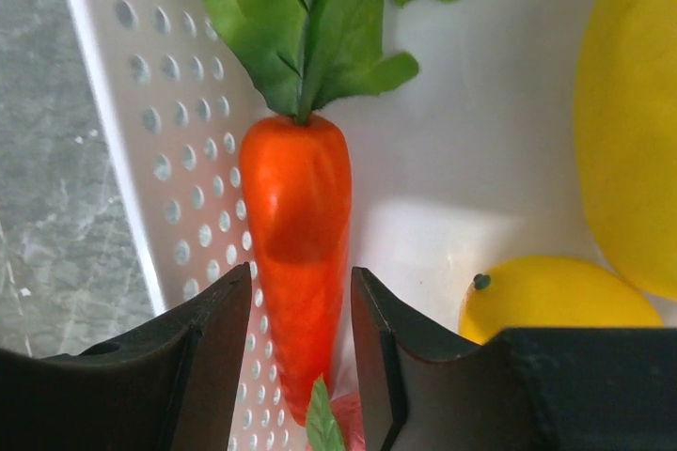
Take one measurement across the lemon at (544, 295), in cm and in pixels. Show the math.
True size ≈ 5.7 cm
Edge pixels: (465, 303), (633, 287)
Apparent size = sqrt((633 - 465)^2 + (303 - 287)^2) = 169 px
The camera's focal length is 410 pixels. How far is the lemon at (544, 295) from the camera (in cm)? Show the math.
Depth = focal length * true size / apparent size = 410 * 5.7 / 169 = 13.8 cm
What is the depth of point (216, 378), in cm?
9.2
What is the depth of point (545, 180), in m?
0.168
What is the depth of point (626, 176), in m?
0.120
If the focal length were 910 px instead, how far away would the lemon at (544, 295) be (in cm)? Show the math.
Depth = focal length * true size / apparent size = 910 * 5.7 / 169 = 30.7 cm
